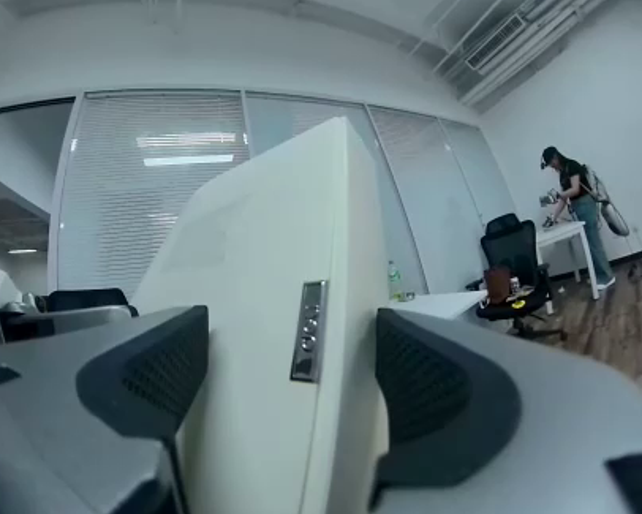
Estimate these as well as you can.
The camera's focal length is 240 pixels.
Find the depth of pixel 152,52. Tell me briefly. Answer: Along the camera's viewing axis, pixel 152,52 is 40.7 inches out.
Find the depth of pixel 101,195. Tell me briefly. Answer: Along the camera's viewing axis, pixel 101,195 is 36.4 inches out.
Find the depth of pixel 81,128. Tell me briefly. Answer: Along the camera's viewing axis, pixel 81,128 is 33.8 inches out.
